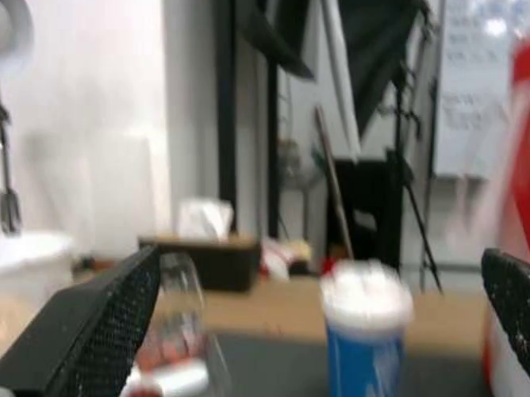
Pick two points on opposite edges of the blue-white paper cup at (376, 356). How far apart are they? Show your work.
Actual size: about 7.3 cm
Endpoints: (328, 360), (403, 355)
Size in pixels = sqrt((403 - 328)^2 + (360 - 355)^2) = 75 px
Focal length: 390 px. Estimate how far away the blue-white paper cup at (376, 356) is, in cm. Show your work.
Depth = focal length * actual size / size in pixels = 390 * 7.3 / 75 = 38.0 cm
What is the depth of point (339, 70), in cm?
122.5
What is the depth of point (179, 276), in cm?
57.8
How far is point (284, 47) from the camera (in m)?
1.162
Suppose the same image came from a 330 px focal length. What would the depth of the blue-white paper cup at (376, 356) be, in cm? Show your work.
Depth = focal length * actual size / size in pixels = 330 * 7.3 / 75 = 32.1 cm
